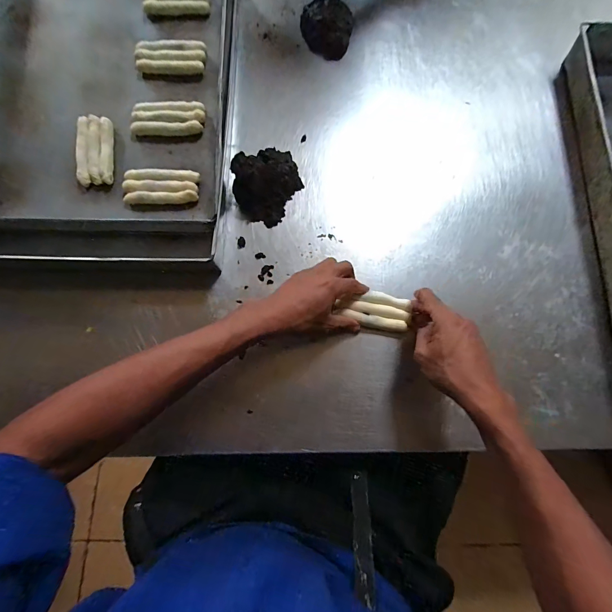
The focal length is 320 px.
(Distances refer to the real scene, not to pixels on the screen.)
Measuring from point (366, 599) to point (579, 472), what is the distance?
76.28 inches

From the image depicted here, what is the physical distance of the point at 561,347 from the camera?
18.13 inches

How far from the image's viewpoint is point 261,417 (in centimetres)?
43.9

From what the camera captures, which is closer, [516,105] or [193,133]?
[193,133]

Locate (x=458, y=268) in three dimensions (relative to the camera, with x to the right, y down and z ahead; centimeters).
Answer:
(23.3, -5.7, 49.2)

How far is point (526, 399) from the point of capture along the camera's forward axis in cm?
43.8

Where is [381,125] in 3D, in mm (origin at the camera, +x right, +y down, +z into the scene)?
(129, -308, 548)

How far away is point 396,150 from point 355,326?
312 mm

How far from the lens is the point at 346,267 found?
0.431 meters

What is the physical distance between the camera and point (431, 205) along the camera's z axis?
515mm

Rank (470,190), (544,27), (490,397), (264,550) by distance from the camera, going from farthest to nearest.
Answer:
(544,27) → (470,190) → (264,550) → (490,397)

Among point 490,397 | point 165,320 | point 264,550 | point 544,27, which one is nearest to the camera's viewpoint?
point 490,397

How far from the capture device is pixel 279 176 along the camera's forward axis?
0.497 m

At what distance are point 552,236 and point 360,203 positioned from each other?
30.4 cm

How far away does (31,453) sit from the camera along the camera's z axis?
252mm

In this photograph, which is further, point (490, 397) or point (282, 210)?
point (282, 210)

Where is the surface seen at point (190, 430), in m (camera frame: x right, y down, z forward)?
(-0.149, 0.160, 0.416)

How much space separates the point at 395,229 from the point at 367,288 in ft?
0.383

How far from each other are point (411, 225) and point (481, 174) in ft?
0.524

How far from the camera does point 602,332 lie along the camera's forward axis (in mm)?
465

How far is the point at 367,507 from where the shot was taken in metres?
0.409

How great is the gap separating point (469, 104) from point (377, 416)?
1.817ft
